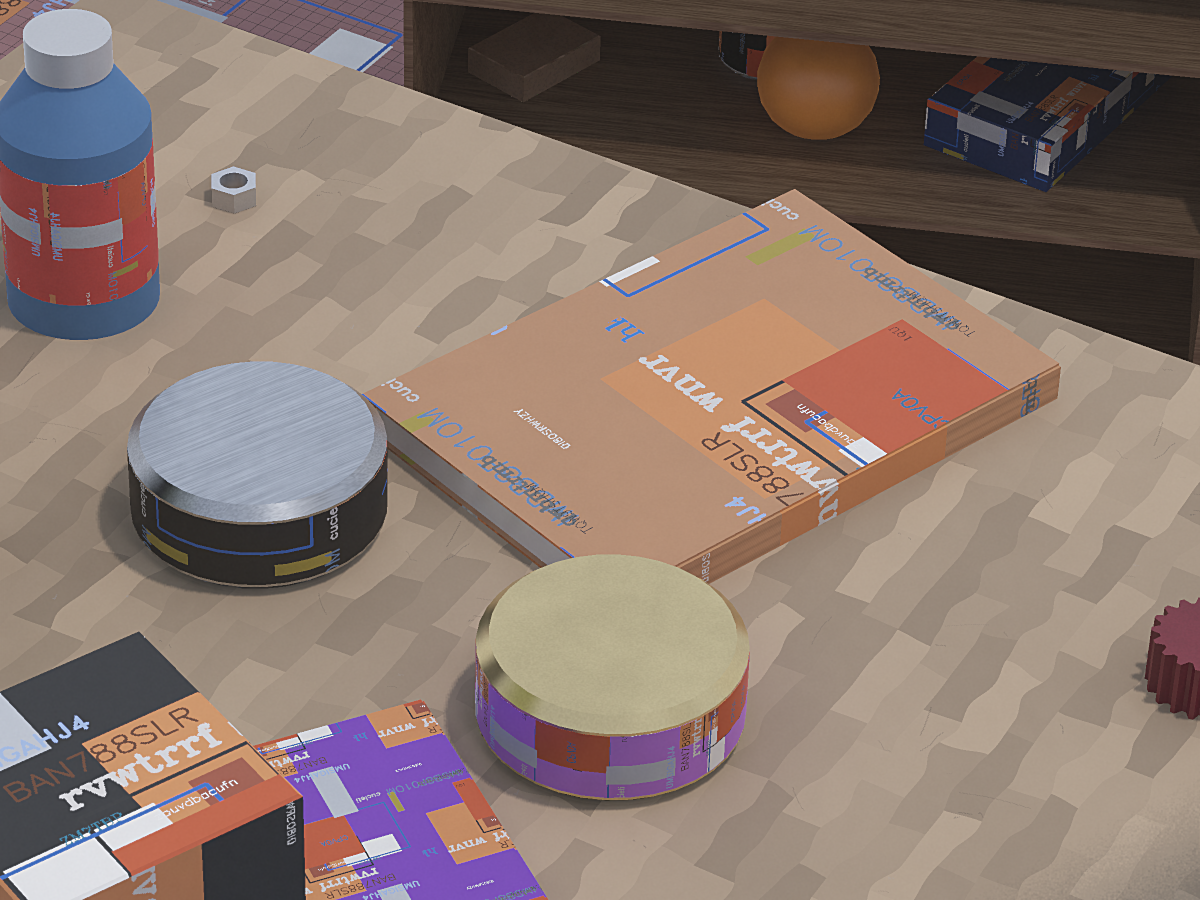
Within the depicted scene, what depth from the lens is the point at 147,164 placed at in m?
1.453

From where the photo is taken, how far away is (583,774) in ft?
4.211

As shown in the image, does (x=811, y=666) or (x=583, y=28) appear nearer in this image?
(x=811, y=666)

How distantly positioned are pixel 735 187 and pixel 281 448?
1.378m

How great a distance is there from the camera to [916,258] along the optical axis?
2.903 meters

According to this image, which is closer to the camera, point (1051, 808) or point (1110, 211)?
point (1051, 808)

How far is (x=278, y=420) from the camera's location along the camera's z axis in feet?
4.543

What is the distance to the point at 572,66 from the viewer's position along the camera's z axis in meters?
2.822

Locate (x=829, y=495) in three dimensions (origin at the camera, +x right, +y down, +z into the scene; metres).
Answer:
(0.076, 0.015, 1.399)

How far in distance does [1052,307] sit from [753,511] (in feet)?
4.930

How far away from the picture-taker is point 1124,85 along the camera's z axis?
2.776 meters

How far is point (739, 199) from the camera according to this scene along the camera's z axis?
106.96 inches

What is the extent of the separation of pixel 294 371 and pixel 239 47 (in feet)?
0.852

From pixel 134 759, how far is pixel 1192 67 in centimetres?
169.0

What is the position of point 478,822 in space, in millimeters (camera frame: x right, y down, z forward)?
(-37, 113, 1272)

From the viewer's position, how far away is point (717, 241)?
4.944 feet

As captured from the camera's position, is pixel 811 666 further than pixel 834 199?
No
